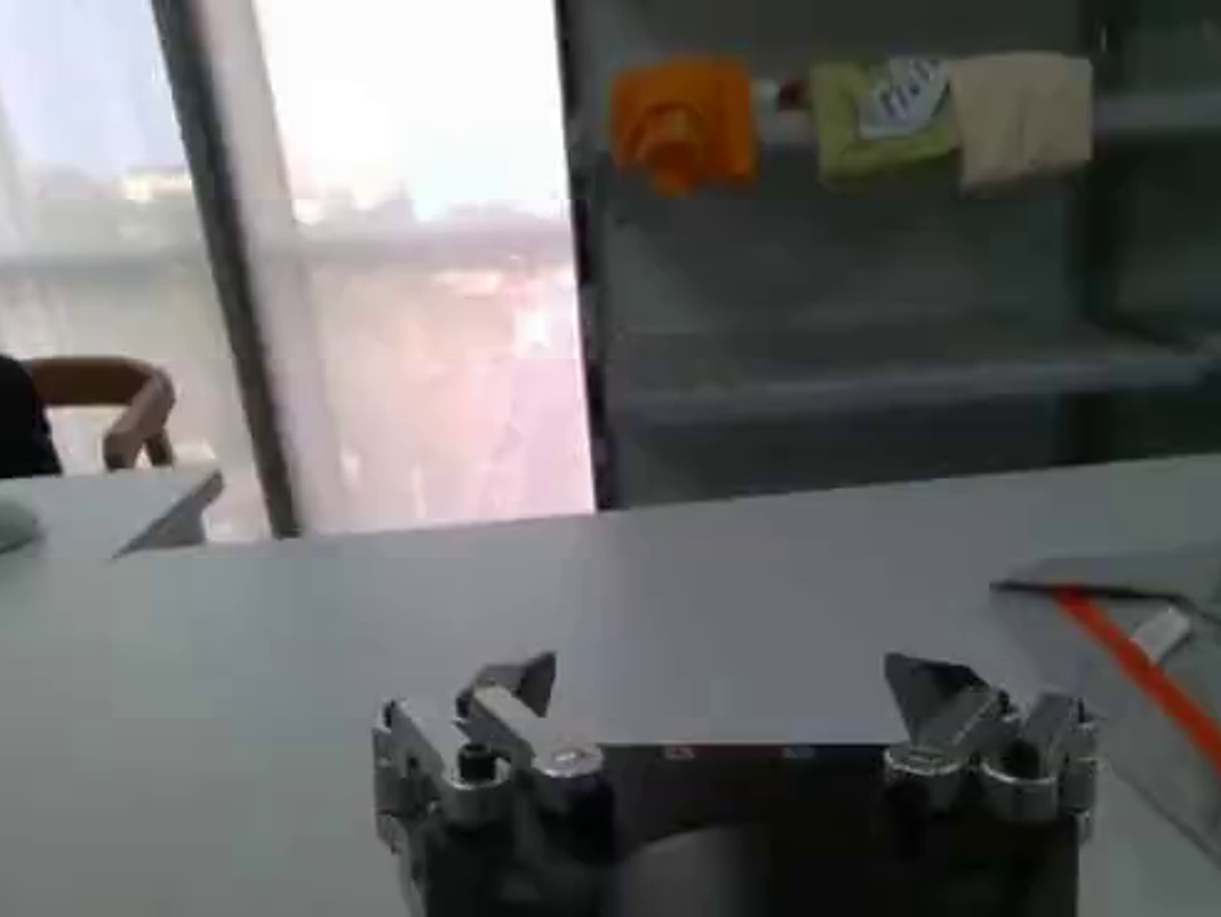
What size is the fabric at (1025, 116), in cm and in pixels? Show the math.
Actual size ≈ 15.7 cm
Endpoints: (1018, 53), (1033, 174)
Size in pixels = √((1033 − 1018)² + (174 − 53)²) = 122 px
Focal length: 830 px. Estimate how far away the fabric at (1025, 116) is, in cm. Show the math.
Depth = focal length × actual size ÷ size in pixels = 830 × 15.7 ÷ 122 = 106.8 cm
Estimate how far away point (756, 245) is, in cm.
147.5
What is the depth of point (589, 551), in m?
0.555
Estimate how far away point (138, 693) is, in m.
0.420
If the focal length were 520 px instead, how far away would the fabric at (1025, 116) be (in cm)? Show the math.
Depth = focal length × actual size ÷ size in pixels = 520 × 15.7 ÷ 122 = 66.9 cm
